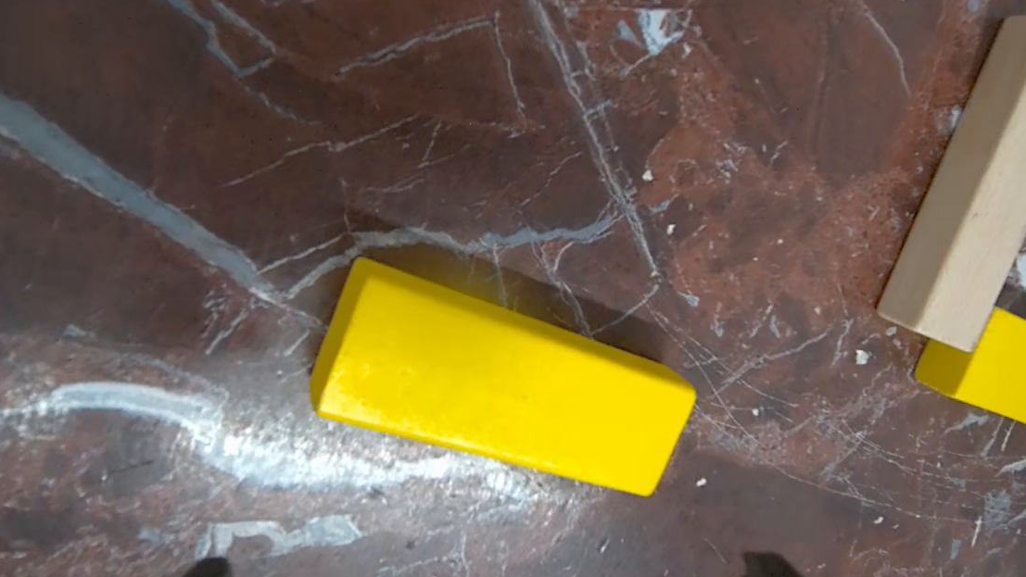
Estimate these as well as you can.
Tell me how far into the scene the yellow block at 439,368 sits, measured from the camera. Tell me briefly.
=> The distance between the lens and the yellow block at 439,368 is 13 cm.
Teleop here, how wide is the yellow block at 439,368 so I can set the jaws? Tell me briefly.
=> The width of the yellow block at 439,368 is 3 cm.
